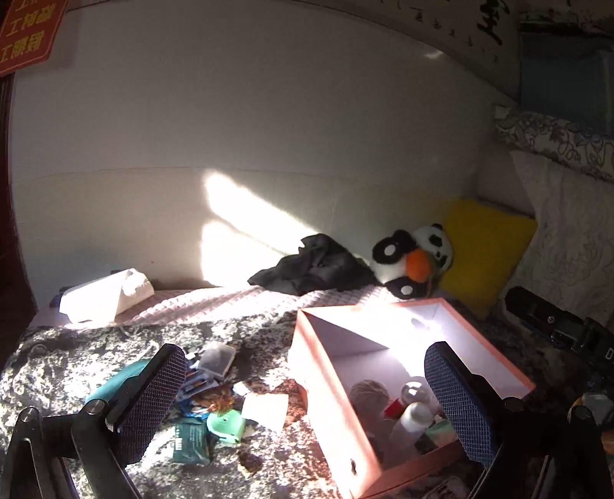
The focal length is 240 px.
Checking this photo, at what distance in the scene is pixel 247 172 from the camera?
0.73m

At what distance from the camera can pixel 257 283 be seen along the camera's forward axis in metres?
0.73

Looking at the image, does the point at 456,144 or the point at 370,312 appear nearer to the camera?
the point at 370,312

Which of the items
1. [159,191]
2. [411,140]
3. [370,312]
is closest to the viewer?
[370,312]

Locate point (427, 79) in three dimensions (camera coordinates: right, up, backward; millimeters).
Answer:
(439, 644, -763)

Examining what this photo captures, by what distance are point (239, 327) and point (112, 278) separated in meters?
0.32

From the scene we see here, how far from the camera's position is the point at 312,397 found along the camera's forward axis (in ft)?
1.24

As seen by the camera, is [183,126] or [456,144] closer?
[183,126]

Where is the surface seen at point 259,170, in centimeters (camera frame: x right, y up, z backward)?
(-13.4, 24.7, -74.1)

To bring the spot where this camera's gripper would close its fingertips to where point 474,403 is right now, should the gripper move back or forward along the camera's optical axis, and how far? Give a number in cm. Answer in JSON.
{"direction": "back", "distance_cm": 6.6}

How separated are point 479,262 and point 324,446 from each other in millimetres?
806

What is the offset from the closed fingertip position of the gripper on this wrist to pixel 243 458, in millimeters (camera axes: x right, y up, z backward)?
(-89, -250, -169)

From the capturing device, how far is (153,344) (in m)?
0.46

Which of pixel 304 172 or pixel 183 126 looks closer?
pixel 183 126

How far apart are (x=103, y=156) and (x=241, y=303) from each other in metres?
0.57

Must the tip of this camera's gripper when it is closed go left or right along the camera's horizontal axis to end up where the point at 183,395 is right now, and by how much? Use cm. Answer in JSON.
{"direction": "left", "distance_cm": 20.3}

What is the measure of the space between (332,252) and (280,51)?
61.3 cm

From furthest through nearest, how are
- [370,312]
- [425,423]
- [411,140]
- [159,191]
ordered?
[411,140] > [159,191] > [370,312] > [425,423]

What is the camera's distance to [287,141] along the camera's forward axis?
2.399 feet

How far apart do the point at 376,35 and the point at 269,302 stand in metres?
0.89

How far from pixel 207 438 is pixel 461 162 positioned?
3.992ft

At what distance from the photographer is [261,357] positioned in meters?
0.49

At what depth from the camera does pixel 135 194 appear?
0.64 m

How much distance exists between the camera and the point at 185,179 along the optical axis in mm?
678

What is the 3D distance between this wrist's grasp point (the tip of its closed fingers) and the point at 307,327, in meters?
0.30

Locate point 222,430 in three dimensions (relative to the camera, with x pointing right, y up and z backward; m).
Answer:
(-0.123, -0.252, -0.324)

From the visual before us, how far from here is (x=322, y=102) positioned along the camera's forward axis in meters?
0.71
